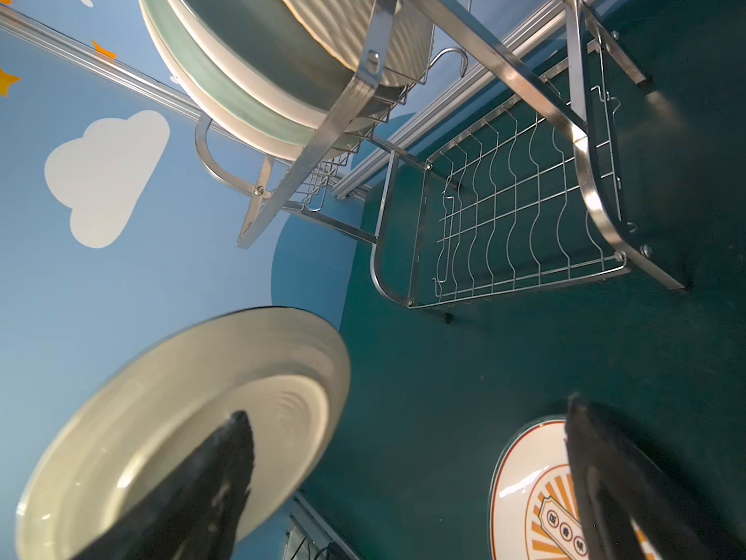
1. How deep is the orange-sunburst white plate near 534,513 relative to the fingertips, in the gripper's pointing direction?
Around 129 millimeters to go.
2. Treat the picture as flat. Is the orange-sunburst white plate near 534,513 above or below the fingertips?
The orange-sunburst white plate near 534,513 appears below the fingertips in the picture.
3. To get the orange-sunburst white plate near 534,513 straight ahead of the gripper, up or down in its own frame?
You'd move down.
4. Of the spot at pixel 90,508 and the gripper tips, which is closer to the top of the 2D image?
The gripper tips are closer to the top edge than the spot at pixel 90,508.
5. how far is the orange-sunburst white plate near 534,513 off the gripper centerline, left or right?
Looks like 135 millimeters to the right.
